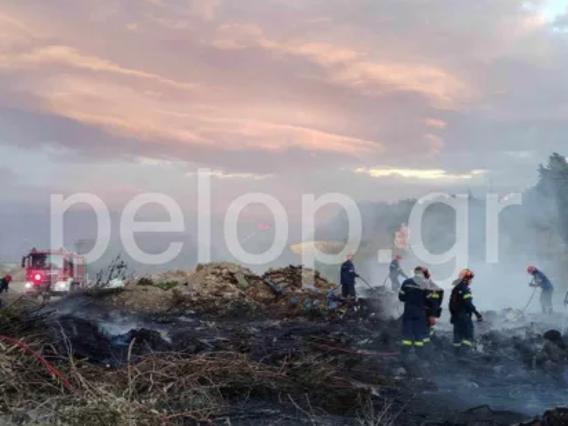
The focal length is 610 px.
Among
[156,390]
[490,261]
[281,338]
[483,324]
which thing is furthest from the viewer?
[490,261]

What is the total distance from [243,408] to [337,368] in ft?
7.44

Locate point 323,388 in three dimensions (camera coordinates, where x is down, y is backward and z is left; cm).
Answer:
(203, -705, -45)

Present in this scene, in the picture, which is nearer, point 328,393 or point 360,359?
point 328,393

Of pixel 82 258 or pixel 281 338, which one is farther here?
pixel 82 258

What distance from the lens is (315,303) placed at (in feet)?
53.2

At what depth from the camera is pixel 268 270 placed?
22675 mm

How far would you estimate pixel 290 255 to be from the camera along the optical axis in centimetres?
3974

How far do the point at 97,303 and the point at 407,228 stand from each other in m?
18.0

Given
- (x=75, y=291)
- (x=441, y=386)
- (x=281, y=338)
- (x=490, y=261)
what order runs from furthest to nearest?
(x=490, y=261), (x=75, y=291), (x=281, y=338), (x=441, y=386)

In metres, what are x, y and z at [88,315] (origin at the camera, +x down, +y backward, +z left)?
(2.67, -15.90, 5.09)

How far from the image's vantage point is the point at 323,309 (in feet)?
51.3

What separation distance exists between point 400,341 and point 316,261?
2553 centimetres

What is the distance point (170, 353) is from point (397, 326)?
6902 mm

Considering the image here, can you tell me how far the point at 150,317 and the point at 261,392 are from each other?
9589mm

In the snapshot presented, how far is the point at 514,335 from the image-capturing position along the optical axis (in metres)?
12.6

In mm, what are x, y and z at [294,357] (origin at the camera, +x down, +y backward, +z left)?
(2077, -8733, -148)

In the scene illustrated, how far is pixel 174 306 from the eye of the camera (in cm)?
1787

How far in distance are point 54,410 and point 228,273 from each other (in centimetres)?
1655

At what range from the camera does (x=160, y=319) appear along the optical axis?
15.7 m

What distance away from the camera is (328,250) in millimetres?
37968

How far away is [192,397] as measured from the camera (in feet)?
19.2

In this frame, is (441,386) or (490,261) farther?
(490,261)
